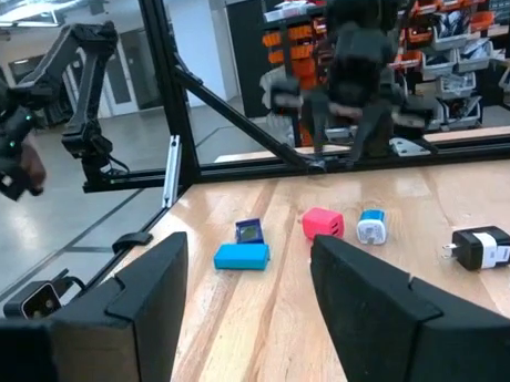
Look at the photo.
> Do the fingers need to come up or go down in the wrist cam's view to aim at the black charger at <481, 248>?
down
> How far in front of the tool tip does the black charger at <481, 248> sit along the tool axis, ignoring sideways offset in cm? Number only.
19.3
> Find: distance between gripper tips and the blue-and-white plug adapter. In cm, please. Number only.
34.6
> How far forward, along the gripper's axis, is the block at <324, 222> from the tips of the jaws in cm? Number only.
29.1
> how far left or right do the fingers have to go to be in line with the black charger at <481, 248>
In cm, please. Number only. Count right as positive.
24.0
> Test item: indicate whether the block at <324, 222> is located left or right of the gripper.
right
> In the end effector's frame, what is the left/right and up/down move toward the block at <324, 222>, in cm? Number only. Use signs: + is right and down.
[12.3, 13.8]
